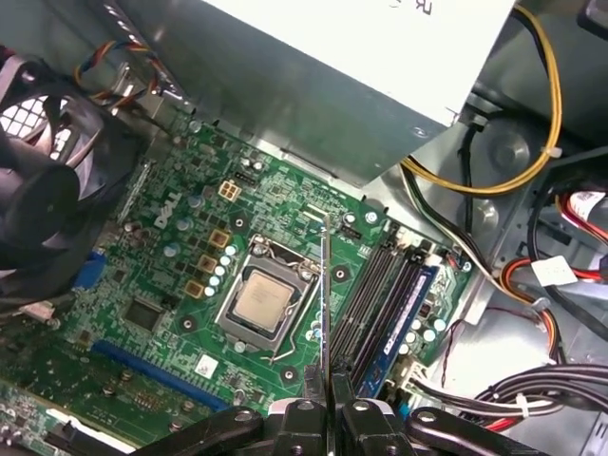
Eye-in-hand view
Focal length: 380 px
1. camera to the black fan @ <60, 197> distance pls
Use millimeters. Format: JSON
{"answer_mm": 154}
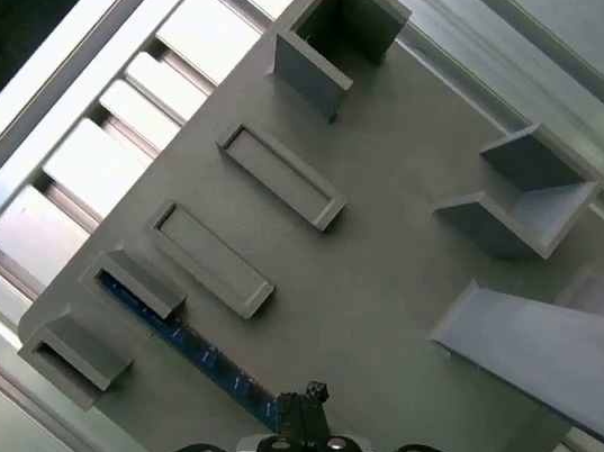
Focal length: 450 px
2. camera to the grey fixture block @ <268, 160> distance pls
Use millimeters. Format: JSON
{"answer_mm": 185}
